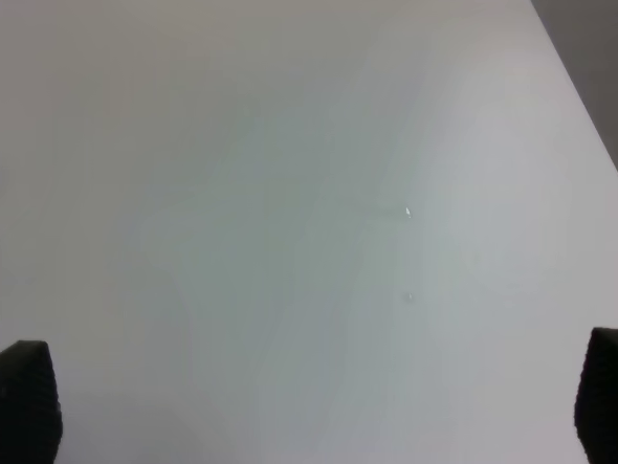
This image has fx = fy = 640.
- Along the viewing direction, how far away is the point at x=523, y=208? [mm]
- 447 mm.
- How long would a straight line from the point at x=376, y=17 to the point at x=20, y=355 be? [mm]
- 523 mm.
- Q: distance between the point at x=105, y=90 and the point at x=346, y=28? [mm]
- 212 mm.
